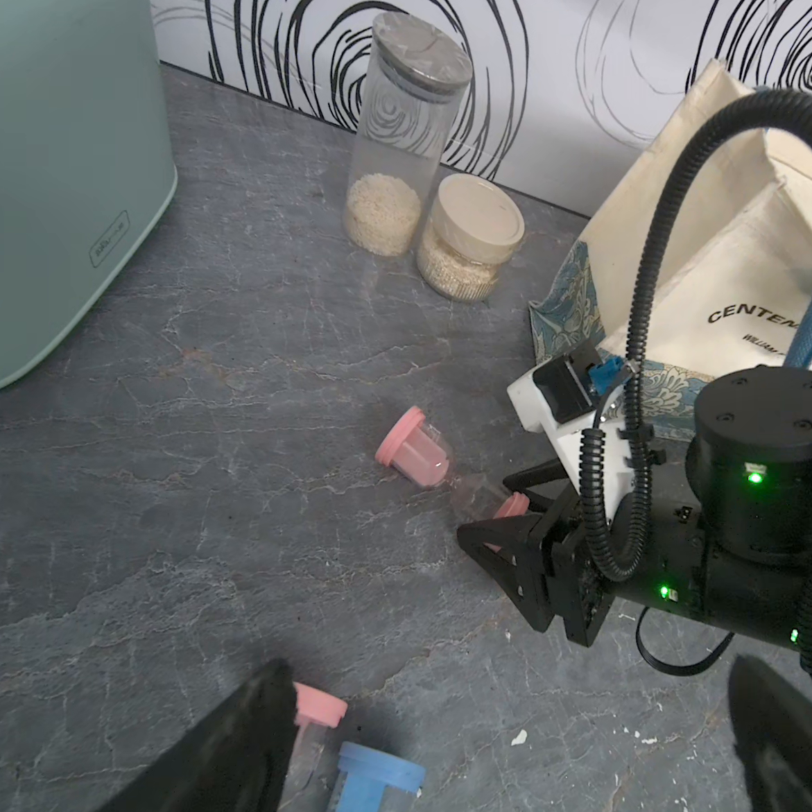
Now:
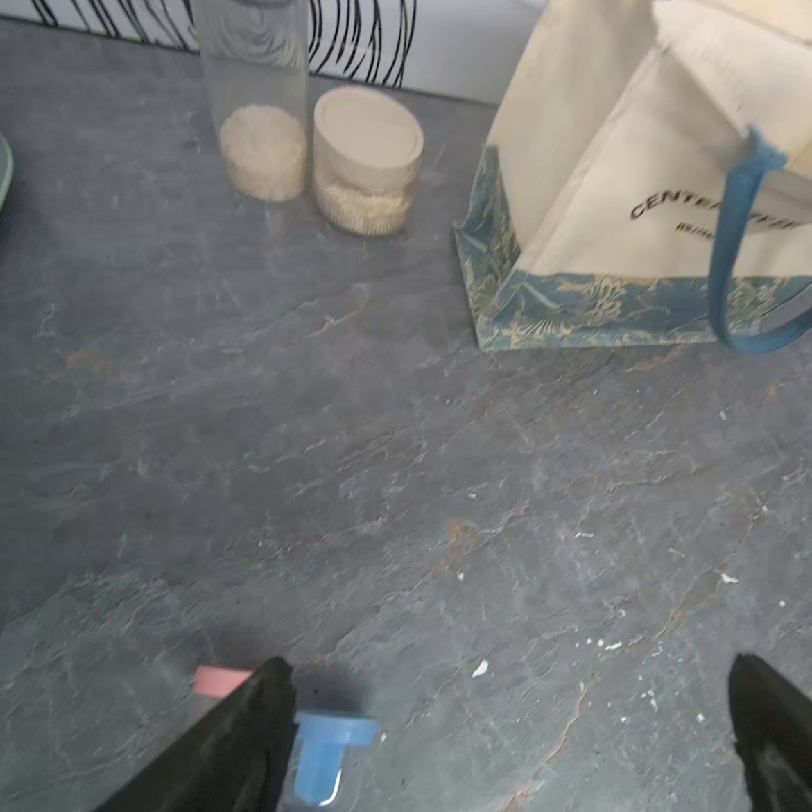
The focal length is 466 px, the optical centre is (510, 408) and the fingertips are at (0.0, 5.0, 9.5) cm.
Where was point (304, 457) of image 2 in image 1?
[377, 487]
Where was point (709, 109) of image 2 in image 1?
[808, 238]
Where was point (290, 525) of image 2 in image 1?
[357, 552]
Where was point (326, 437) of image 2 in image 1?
[399, 472]
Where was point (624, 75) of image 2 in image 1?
[736, 200]
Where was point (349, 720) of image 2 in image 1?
[394, 757]
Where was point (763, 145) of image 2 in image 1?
out of view
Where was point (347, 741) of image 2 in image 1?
[388, 781]
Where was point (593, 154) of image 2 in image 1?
[697, 259]
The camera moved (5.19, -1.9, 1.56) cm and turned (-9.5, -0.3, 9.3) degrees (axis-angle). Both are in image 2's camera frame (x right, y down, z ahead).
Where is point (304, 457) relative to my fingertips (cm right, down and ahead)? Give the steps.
Match in image 1: (377, 487)
Lens distortion: small
With the camera's turn undone = (377, 487) rotated by (9.5, 0.3, -9.3) degrees = (390, 429)
Parallax in x = 390 - 304 = 86 px
Pixels from centre = 390 - 510 = -120 px
Depth = (focal length × move right - pixels from centre × move ahead) / parallax = (466 × 5.19 - (-120) × 1.56) / 86 = (2418.54 - (-187.2)) / 86 = 2605.74 / 86 = 30.3 cm
Right of the camera ≈ -13.4 cm
Down from the camera ≈ 2.9 cm
Offset = (right, down, depth) - fingertips = (-13.4, 2.9, 30.3) - (0.0, 5.0, 9.5) = (-13.4, -2.1, 20.8) cm
Would closing now pinch that exact spot? no
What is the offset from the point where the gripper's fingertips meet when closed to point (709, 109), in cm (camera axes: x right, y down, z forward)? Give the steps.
Match in image 1: (808, 238)
Lens distortion: small
With the camera's turn undone = (808, 238) rotated by (9.5, 0.3, -9.3) degrees = (797, 91)
Parallax in x = 797 - 709 = 88 px
Pixels from centre = 797 - 510 = 287 px
Depth = (focal length × move right - pixels from centre × move ahead) / parallax = (466 × 5.19 - 287 × 1.56) / 88 = (2418.54 - 447.72) / 88 = 1970.82 / 88 = 22.4 cm
Right of the camera ≈ 9.6 cm
Down from the camera ≈ -13.5 cm
Offset = (right, down, depth) - fingertips = (9.6, -13.5, 22.4) - (0.0, 5.0, 9.5) = (9.6, -18.5, 12.9) cm
Would closing now pinch that exact spot? no
